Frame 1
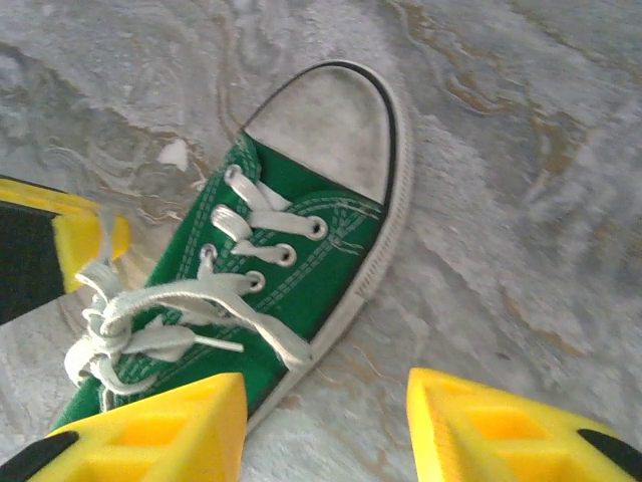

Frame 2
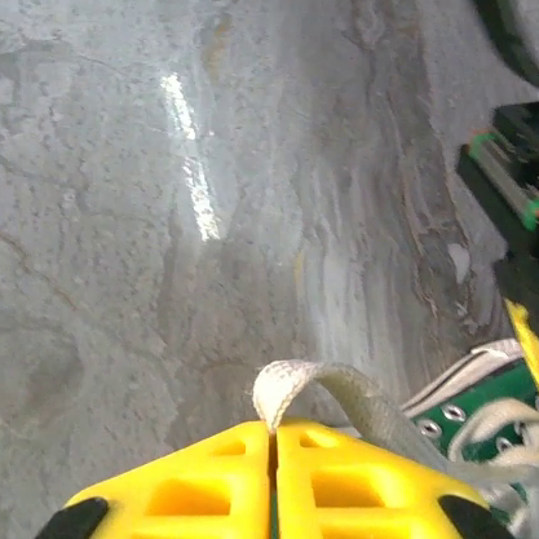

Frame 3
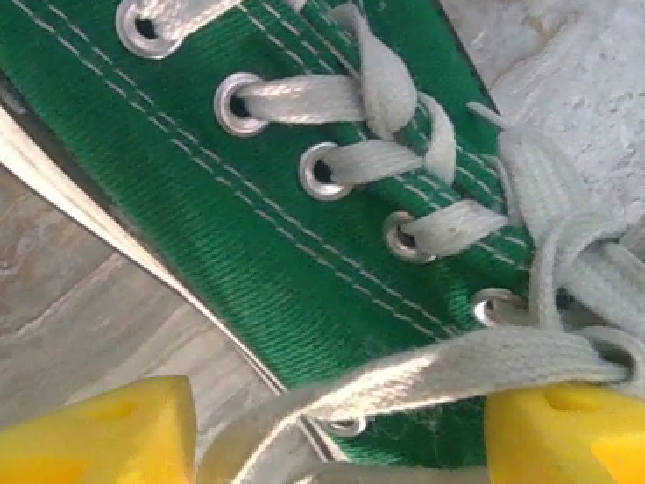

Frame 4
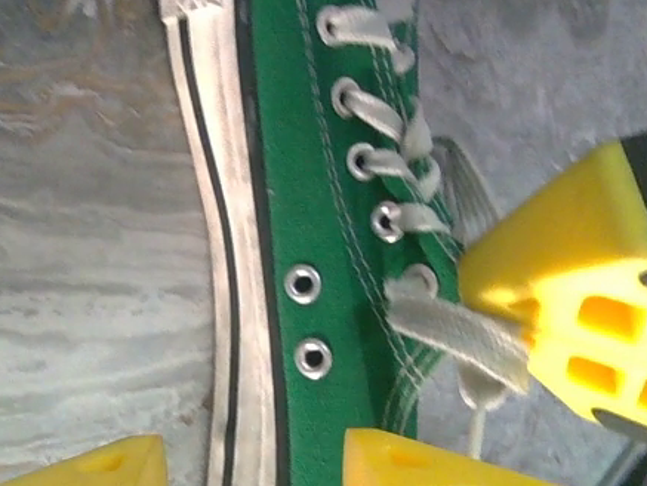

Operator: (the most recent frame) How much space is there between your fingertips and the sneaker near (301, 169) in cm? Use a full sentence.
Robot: The sneaker near (301, 169) lies roughly 7.1 cm from the fingertips.
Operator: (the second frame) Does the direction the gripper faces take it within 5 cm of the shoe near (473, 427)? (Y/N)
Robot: N
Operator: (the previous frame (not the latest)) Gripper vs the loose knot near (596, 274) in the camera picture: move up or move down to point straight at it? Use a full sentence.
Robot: For the jaws to point directly at the loose knot near (596, 274), the camera frame direction is up.
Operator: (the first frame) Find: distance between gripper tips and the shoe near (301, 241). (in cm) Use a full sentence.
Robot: The straight-line distance between the gripper tips and the shoe near (301, 241) is 7.6 cm.
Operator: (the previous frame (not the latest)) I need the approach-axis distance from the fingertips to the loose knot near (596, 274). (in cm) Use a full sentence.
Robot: Moving straight along its axis, the tool tip reaches the level of the loose knot near (596, 274) after 0.6 cm.
